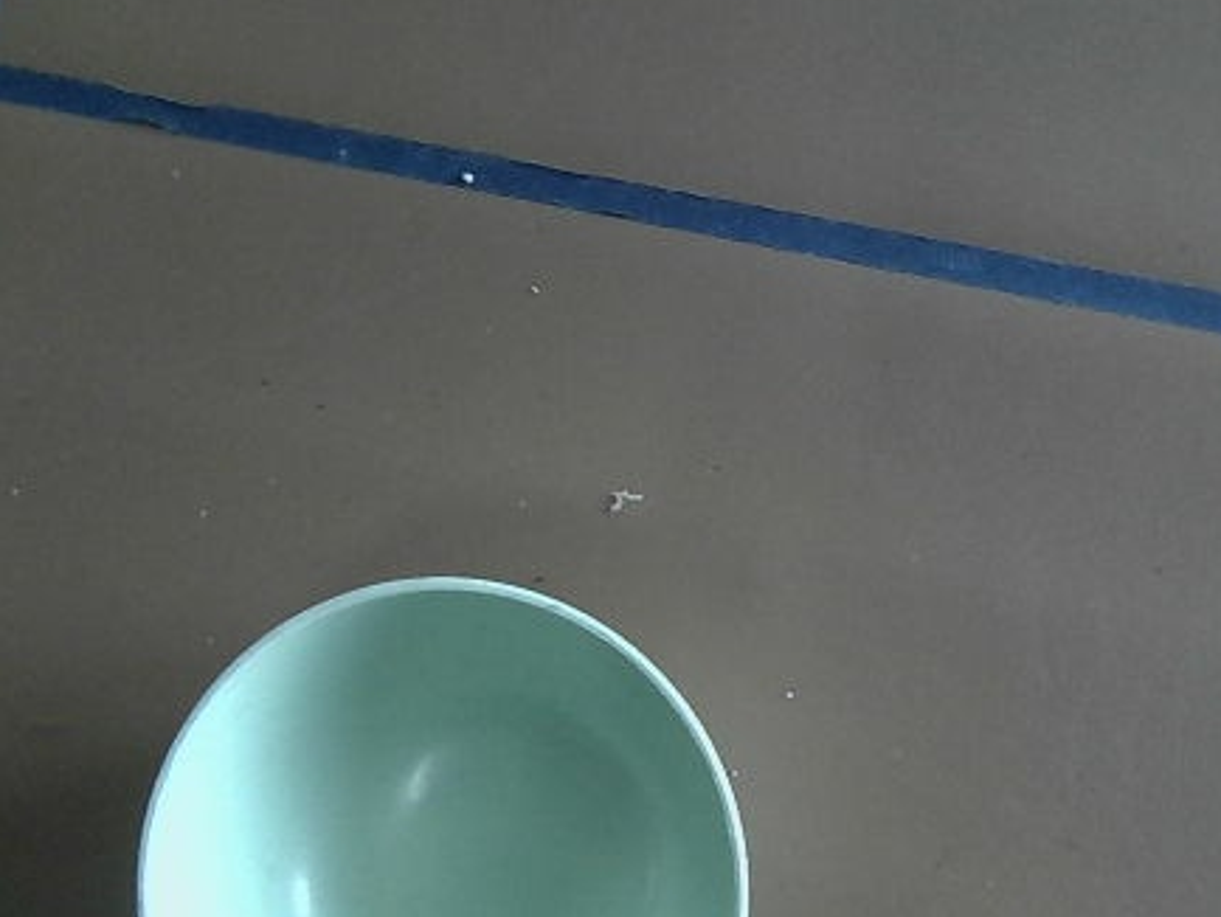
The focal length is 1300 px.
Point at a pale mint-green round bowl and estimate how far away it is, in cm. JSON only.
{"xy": [443, 850], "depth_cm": 32.6}
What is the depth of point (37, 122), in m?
0.353
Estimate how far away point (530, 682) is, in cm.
31.0
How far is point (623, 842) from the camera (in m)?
0.321
